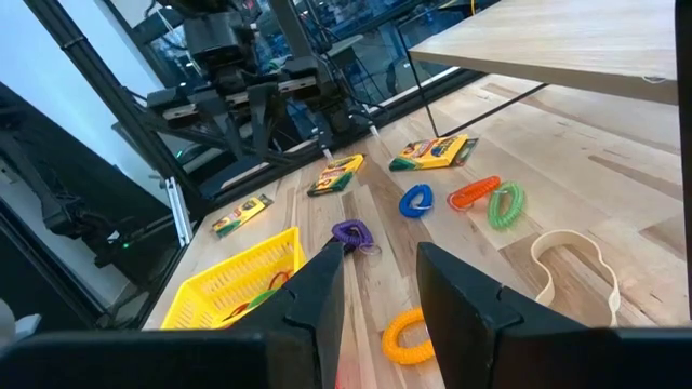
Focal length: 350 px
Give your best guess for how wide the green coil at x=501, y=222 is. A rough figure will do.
2 in
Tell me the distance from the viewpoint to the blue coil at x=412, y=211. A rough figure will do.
16 in
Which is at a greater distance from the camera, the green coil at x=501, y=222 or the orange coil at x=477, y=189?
the orange coil
